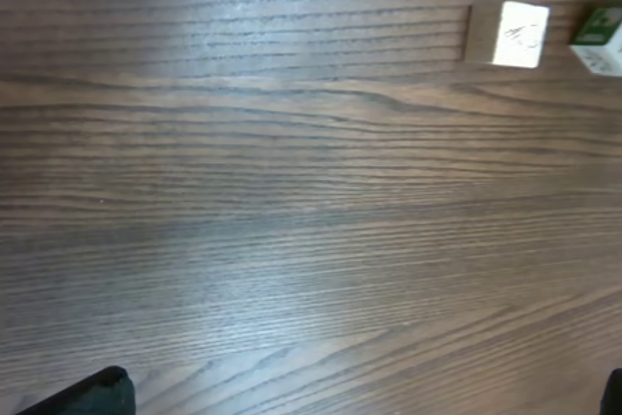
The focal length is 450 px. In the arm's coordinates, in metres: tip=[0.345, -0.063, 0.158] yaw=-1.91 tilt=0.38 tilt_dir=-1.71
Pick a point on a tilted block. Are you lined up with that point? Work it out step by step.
Tilted block: at (613, 40)
Going straight down, the gripper lands at: (244, 188)
Error right in the image ~ 0.209 m
Error up in the image ~ 0.078 m
Image right, in the arm's axes = (cos(yaw), sin(yaw)) = (cos(-1.91), sin(-1.91)) = (-0.333, -0.943)
Image up, in the arm's axes = (-sin(yaw), cos(yaw)) = (0.943, -0.333)
Move = error right * image right + error up * image up = 0.209 * (-0.333, -0.943) + 0.078 * (0.943, -0.333) = (0.004, -0.223) m
Goal = tip + move = (0.345, -0.063) + (0.004, -0.223) = (0.349, -0.286) m
Length of the move = sqrt(0.004**2 + (-0.223)**2) = 0.223 m
Lined up (within 0.02 m)? 0.223 >= 0.02, so no
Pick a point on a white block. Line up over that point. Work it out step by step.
White block: at (522, 35)
Going straight down, the gripper lands at: (244, 188)
Error right in the image ~ 0.144 m
Error up in the image ~ 0.079 m
Image right, in the arm's axes = (cos(yaw), sin(yaw)) = (cos(-1.91), sin(-1.91)) = (-0.333, -0.943)
Image up, in the arm's axes = (-sin(yaw), cos(yaw)) = (0.943, -0.333)
Move = error right * image right + error up * image up = 0.144 * (-0.333, -0.943) + 0.079 * (0.943, -0.333) = (0.027, -0.162) m
Goal = tip + move = (0.345, -0.063) + (0.027, -0.162) = (0.372, -0.225) m
Length of the move = sqrt(0.027**2 + (-0.162)**2) = 0.164 m
Lined up already (within 0.02 m)? 0.164 >= 0.02, so no
